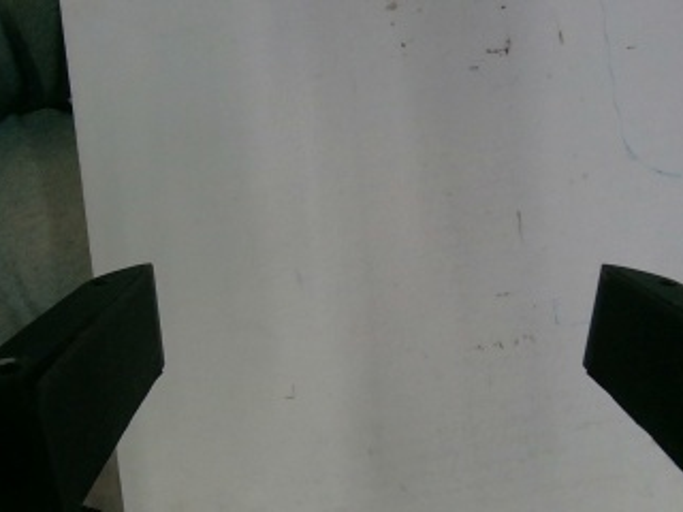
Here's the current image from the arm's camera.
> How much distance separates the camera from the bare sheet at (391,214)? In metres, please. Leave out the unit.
0.26
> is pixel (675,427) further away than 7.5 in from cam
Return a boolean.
false
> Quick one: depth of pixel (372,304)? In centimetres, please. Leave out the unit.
26
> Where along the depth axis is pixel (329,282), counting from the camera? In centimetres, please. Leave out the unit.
26
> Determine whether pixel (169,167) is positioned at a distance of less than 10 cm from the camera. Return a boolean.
false
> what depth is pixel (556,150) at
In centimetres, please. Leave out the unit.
26
